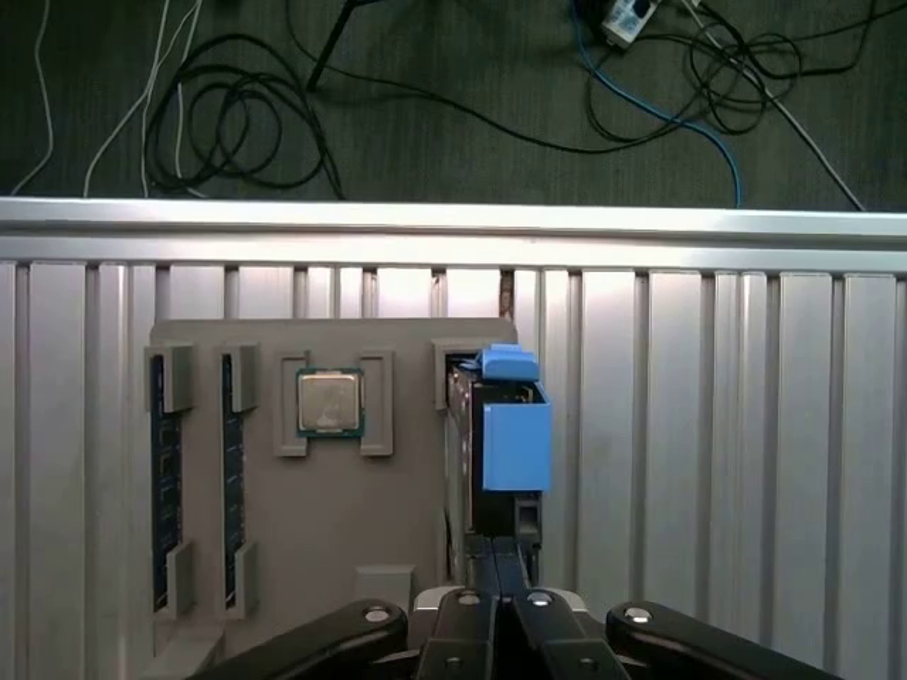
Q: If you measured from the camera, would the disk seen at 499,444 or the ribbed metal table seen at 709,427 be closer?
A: The disk.
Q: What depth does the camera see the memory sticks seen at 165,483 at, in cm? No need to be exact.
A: The depth is 30 cm.
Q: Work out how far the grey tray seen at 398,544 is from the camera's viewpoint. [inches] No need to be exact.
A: The camera is 13 in from the grey tray seen at 398,544.
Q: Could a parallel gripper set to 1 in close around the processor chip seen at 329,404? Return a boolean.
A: False
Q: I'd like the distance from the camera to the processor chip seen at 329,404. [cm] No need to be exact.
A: Estimated at 30 cm.
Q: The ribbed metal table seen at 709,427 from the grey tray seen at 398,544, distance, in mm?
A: Around 195 mm, point to point.
